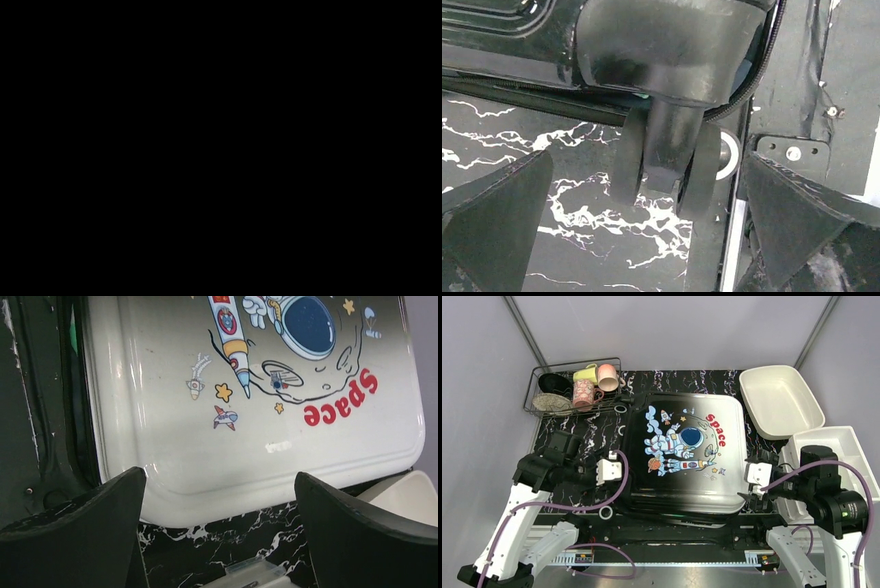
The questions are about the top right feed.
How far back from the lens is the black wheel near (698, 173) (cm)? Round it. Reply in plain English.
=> Relative to the camera, the black wheel near (698, 173) sits at a depth of 17 cm.
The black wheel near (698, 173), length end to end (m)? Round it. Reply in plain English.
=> The maximum extent of the black wheel near (698, 173) is roughly 0.05 m.
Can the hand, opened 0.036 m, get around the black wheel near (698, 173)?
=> yes
